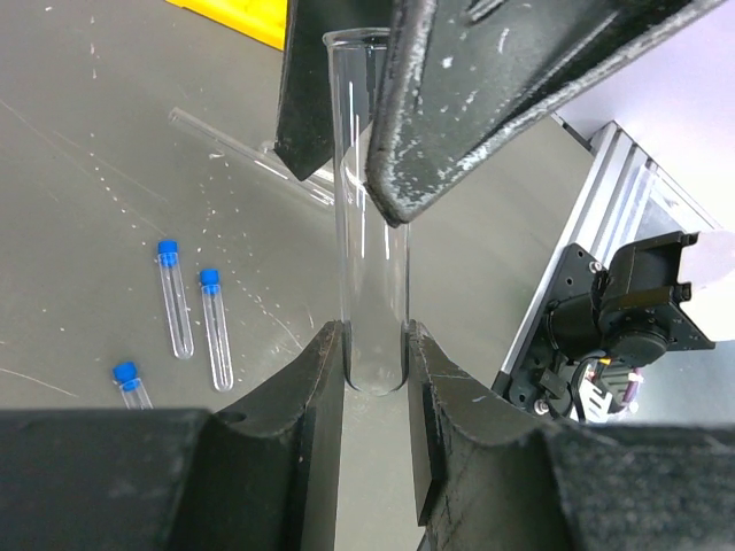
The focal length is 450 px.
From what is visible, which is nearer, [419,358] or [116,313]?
[419,358]

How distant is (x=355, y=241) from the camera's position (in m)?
0.114

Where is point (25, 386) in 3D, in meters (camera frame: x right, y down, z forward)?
(-0.215, 0.068, 0.274)

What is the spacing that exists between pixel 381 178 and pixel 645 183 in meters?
0.622

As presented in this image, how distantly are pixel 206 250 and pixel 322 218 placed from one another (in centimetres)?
9.9

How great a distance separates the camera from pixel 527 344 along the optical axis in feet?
1.400

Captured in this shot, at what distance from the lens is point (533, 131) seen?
20.72 inches

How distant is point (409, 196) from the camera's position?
3.19 inches

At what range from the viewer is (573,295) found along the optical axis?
465mm

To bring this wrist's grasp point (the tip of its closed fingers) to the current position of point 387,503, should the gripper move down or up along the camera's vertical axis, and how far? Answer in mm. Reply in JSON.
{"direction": "down", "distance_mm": 155}

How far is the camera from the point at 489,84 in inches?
3.09

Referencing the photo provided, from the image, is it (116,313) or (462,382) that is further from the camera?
(116,313)

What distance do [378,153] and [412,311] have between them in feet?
1.063

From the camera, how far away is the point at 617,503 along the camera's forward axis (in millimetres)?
30

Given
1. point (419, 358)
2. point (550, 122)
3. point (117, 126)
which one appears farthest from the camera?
point (550, 122)

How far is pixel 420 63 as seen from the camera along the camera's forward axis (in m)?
0.072

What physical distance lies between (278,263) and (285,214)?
44 mm

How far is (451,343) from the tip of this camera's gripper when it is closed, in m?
0.266

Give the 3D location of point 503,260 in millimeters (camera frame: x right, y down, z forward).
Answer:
(131, -16, 453)

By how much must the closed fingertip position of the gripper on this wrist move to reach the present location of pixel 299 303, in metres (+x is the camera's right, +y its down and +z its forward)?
(-0.060, 0.003, 0.208)

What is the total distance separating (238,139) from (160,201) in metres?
0.084

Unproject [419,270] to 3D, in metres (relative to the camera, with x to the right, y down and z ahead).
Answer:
(0.042, -0.005, 0.410)

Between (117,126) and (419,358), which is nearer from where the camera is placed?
(419,358)

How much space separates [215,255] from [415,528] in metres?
0.261

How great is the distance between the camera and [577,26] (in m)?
0.081

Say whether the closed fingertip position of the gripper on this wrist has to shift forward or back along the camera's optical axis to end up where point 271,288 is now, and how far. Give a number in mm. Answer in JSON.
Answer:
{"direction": "forward", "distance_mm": 202}

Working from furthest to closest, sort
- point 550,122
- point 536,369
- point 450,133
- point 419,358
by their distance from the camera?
1. point 550,122
2. point 536,369
3. point 419,358
4. point 450,133
